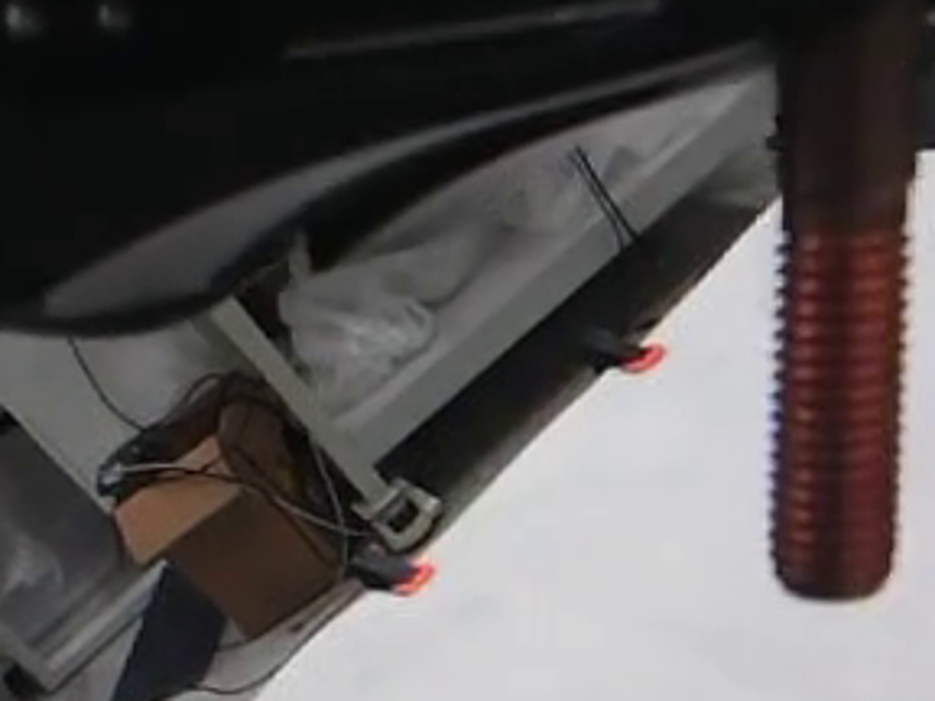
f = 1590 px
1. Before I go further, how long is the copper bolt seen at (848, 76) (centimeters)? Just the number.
4.1
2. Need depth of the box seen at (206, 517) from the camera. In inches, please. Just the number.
94.5
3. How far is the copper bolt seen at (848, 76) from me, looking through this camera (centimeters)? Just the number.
10.8
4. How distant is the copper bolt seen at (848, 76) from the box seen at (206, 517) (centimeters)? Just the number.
237.6
